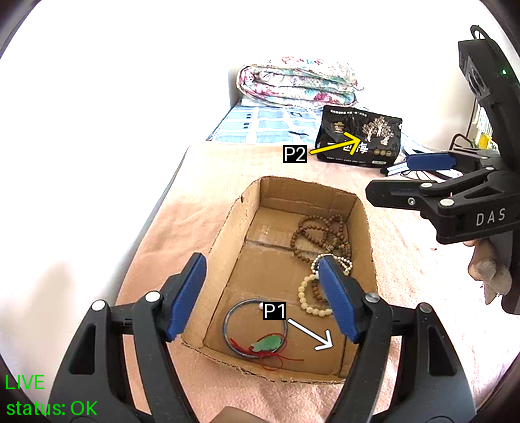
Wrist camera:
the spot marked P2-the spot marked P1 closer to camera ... The spot marked P1
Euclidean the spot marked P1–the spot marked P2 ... 45.1 cm
